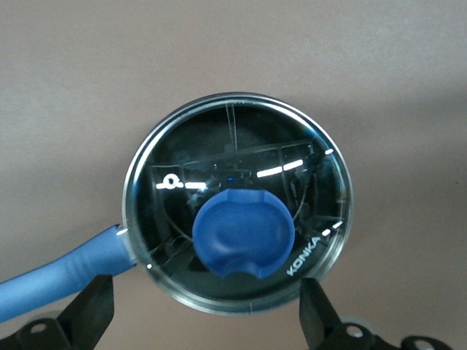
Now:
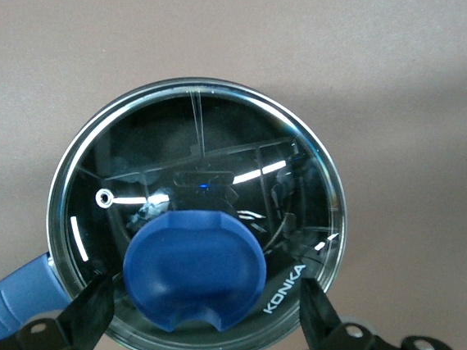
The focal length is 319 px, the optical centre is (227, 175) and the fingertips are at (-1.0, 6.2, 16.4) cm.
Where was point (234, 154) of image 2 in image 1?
[260, 153]
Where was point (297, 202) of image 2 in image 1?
[311, 194]
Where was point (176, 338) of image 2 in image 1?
[216, 295]
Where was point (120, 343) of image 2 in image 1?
[173, 295]
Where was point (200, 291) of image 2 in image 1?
[246, 248]
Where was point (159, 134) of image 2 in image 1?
[199, 135]
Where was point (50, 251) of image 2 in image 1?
[124, 221]
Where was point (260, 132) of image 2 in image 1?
[282, 134]
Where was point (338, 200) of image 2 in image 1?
[347, 193]
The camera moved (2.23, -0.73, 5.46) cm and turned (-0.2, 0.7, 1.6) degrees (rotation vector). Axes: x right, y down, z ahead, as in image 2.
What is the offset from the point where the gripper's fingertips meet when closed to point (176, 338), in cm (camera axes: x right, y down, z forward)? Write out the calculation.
Match in image 1: (216, 295)
Lens distortion: small
With the camera's turn undone = (216, 295) rotated by (0.2, -0.7, -1.6) degrees = (215, 294)
Shift in y = 294 - 338 = -44 px
Pixels from centre = 294 - 175 = 119 px
Depth = (focal length × move down - pixels from centre × move ahead) / shift = (319 × (-0.73) - 119 × 5.46) / (-44) = (-232.87 - 649.74) / (-44) = -882.61 / (-44) = 20.1 cm
Right of the camera = (x - centre x) × depth / focal length = (176 - 227) × 20.1 / 319 = -3.2 cm
Down from the camera = (y - centre y) × depth / focal length = (338 - 175) × 20.1 / 319 = 10.3 cm
From the fingertips = (right, down, depth) - fingertips = (-3.2, 10.3, 20.1) - (-1.0, 6.2, 16.4) = (-2.2, 4.1, 3.7) cm
Is that point where the fingertips would close? no
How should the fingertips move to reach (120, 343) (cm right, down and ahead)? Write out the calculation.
Match in image 1: (173, 295)
Lens distortion: small
With the camera's turn undone = (173, 295) rotated by (0.2, -0.7, -1.6) degrees = (172, 295)
Shift in x = 172 - 120 = 52 px
Pixels from centre = 172 - 227 = -55 px
Depth = (focal length × move right - pixels from centre × move ahead) / shift = (319 × 2.23 - (-55) × 5.46) / 52 = (711.37 - (-300.3)) / 52 = 1011.67 / 52 = 19.5 cm
Right of the camera = (x - centre x) × depth / focal length = (120 - 227) × 19.5 / 319 = -6.5 cm
Down from the camera = (y - centre y) × depth / focal length = (343 - 175) × 19.5 / 319 = 10.3 cm
From the fingertips = (right, down, depth) - fingertips = (-6.5, 10.3, 19.5) - (-1.0, 6.2, 16.4) = (-5.5, 4.1, 3.1) cm
Is that point where the fingertips would close? no
